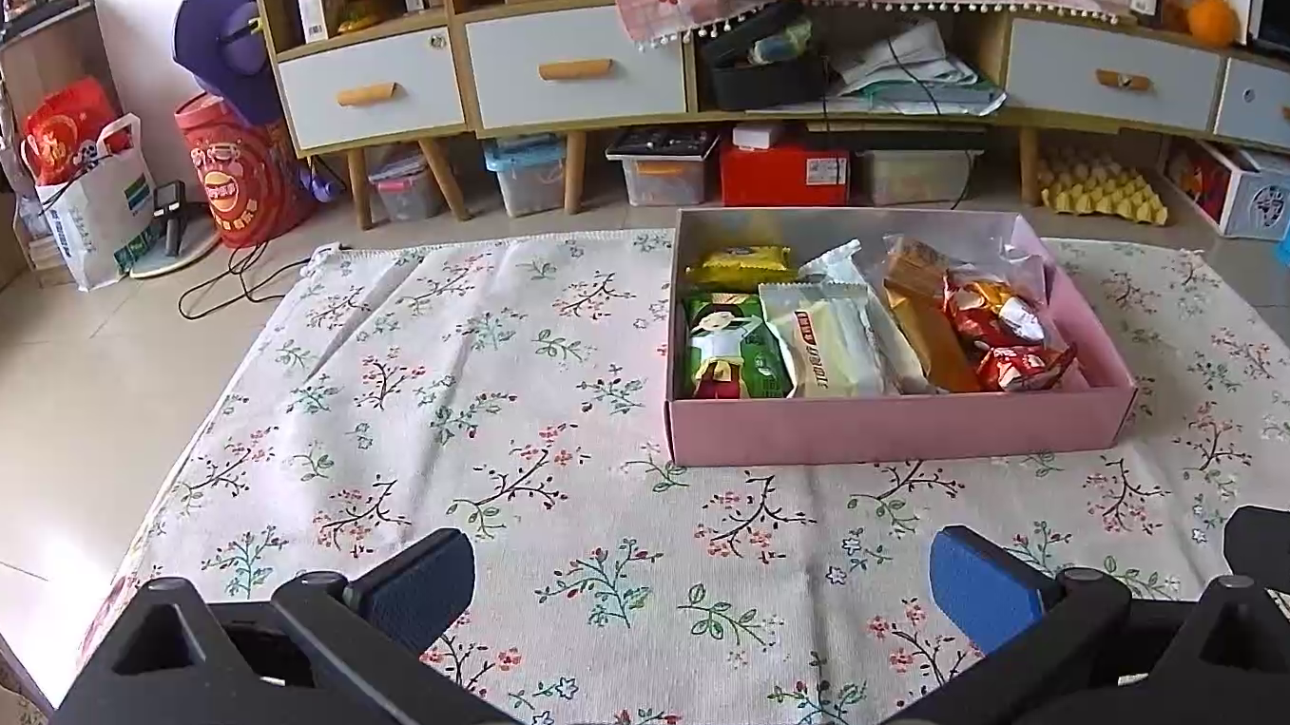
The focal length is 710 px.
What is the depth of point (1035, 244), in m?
0.437
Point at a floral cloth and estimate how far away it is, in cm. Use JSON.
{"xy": [479, 408], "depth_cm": 38.8}
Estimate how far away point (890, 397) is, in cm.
32.0
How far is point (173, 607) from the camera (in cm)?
7.3
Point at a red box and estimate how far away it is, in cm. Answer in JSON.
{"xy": [783, 172], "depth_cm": 116.9}
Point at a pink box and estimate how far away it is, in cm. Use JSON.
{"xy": [897, 429], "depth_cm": 33.2}
